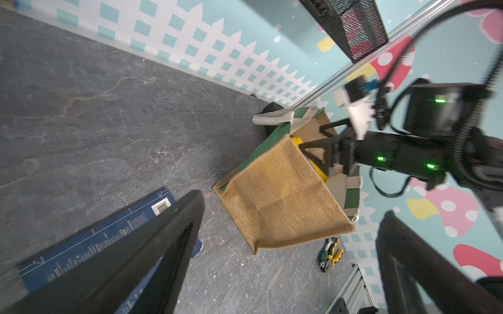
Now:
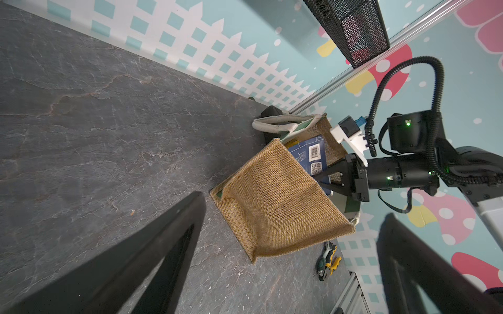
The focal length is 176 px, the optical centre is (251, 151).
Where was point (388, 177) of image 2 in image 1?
moved
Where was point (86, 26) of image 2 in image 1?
[93, 32]
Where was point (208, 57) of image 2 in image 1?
[209, 57]
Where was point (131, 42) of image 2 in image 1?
[135, 45]
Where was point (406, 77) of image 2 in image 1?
[408, 70]
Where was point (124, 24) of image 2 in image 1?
[128, 28]
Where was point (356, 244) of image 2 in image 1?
[359, 237]
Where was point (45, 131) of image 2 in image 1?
[60, 133]
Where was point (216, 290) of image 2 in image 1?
[220, 278]
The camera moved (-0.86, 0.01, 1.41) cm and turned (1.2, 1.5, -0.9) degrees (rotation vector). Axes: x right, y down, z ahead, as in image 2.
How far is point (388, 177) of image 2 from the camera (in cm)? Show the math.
In image 1: it moved, so can't triangulate
Depth by eye ≈ 29.9 cm
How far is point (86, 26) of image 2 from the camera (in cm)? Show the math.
In image 1: (93, 32)
Lens distortion: small, but non-square pixels can throw off triangulation
Depth by eye ≈ 33.5 cm
